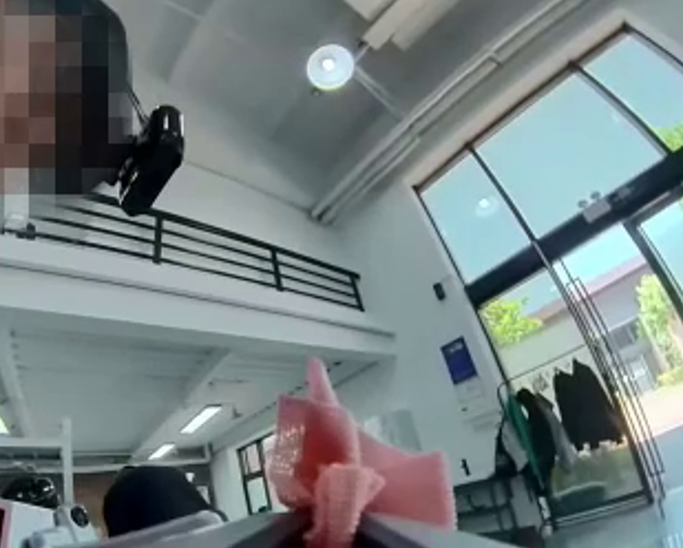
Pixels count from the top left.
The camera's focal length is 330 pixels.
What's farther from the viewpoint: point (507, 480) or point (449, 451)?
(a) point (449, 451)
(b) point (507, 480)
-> a
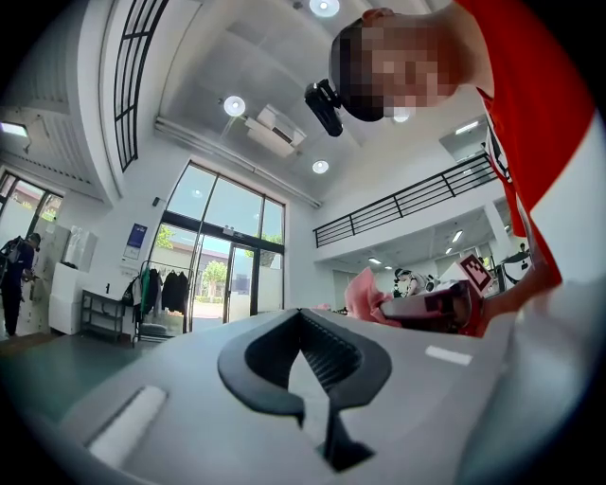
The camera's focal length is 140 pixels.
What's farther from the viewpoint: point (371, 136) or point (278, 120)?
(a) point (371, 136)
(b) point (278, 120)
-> a
